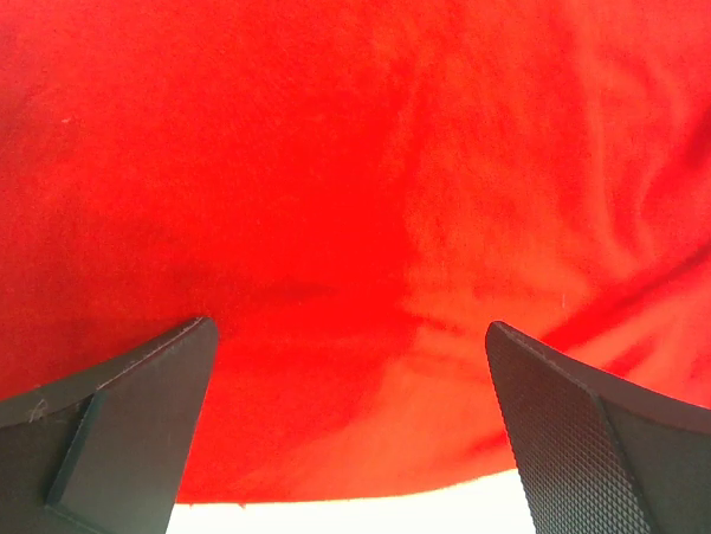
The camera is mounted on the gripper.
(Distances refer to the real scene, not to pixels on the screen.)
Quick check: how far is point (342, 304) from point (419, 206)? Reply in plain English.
Around 4.6cm.
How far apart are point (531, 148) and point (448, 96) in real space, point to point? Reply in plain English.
Looks like 4.9cm.
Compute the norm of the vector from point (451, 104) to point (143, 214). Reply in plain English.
Looks like 11.0cm.
